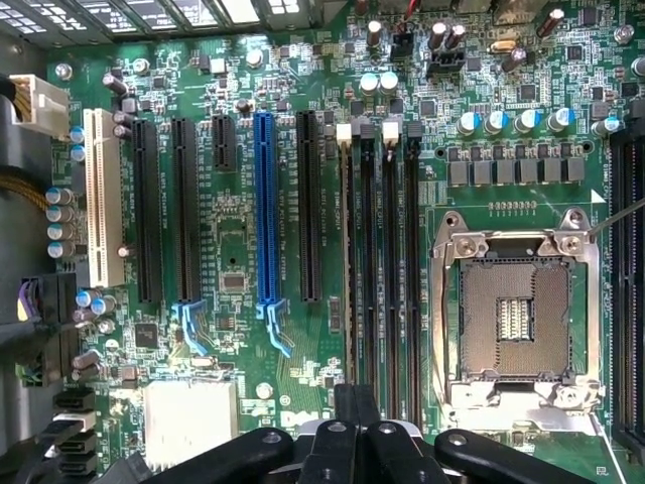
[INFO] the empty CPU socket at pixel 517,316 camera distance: 7.4 in
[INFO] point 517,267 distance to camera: 7.3 in
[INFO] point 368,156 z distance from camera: 7.2 in
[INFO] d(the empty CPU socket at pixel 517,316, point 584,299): 1.2 in
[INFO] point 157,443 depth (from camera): 7.7 in
